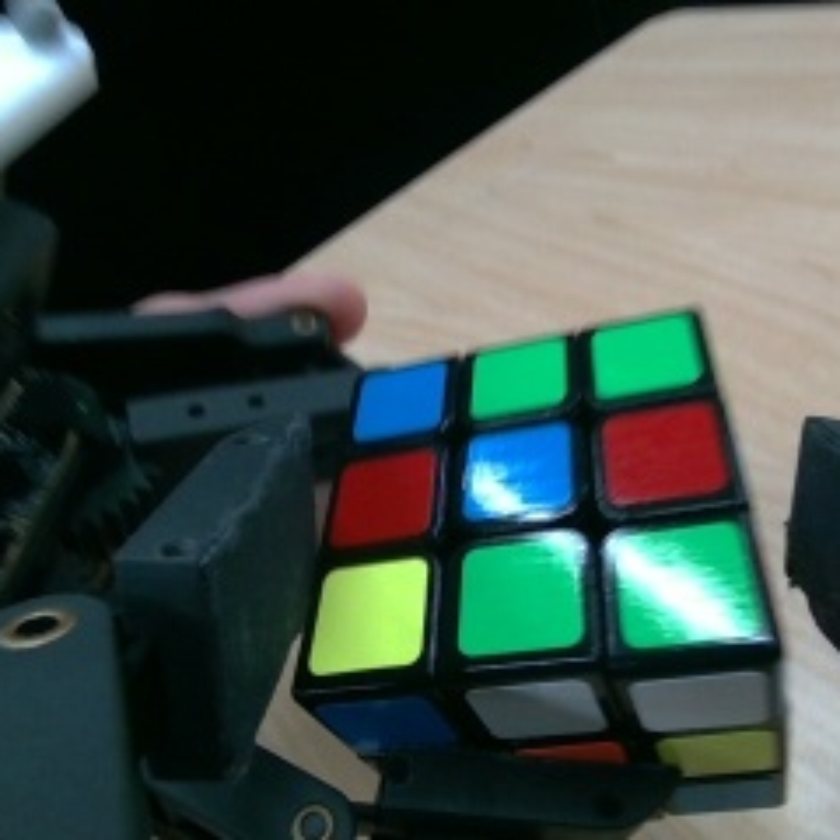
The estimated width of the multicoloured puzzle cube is 48 millimetres.
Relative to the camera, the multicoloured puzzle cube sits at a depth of 74 millimetres.
